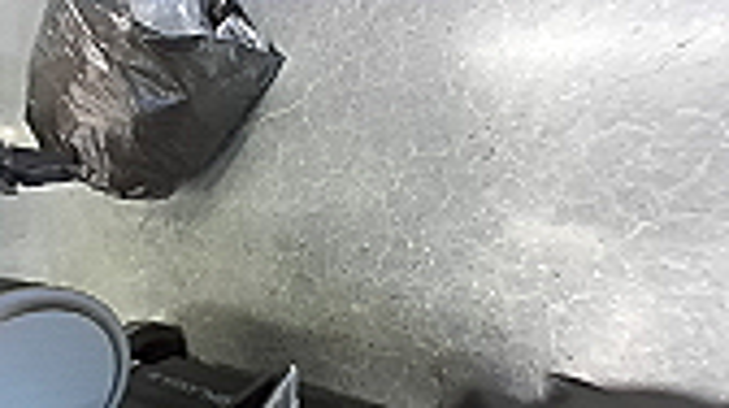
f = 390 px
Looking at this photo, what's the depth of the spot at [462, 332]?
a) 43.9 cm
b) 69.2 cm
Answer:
a
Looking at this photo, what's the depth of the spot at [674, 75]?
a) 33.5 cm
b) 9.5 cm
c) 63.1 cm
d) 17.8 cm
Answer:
a
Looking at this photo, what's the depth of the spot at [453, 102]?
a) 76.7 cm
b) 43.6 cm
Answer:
b
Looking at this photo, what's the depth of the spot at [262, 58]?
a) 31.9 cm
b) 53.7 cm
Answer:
b
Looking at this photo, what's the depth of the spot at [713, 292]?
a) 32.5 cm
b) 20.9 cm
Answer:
a
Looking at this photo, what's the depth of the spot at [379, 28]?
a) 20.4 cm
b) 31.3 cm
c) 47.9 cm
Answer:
c
